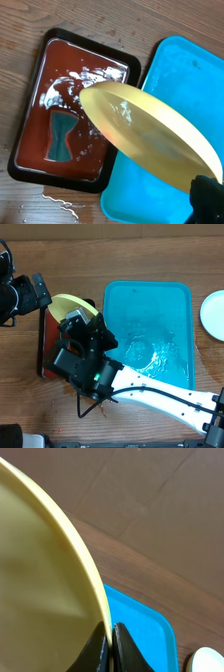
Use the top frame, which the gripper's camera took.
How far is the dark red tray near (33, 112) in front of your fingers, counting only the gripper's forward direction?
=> 26.5 cm
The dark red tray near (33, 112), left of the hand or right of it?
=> left
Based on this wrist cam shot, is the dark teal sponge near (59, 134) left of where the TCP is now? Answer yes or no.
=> yes
